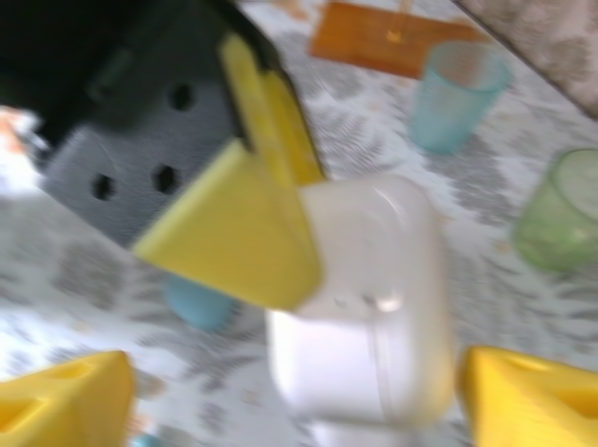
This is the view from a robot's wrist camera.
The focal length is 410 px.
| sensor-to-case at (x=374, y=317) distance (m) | 0.09 |
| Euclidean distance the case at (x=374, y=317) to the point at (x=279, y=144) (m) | 0.04 |
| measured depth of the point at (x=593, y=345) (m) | 0.35 |
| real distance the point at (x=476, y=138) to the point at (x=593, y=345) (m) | 0.24 |
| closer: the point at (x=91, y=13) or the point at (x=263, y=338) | point at (x=91, y=13) |
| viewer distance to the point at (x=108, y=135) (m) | 0.09 |
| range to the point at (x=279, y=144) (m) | 0.10 |
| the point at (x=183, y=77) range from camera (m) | 0.08 |
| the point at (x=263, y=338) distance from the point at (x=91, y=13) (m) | 0.28 |
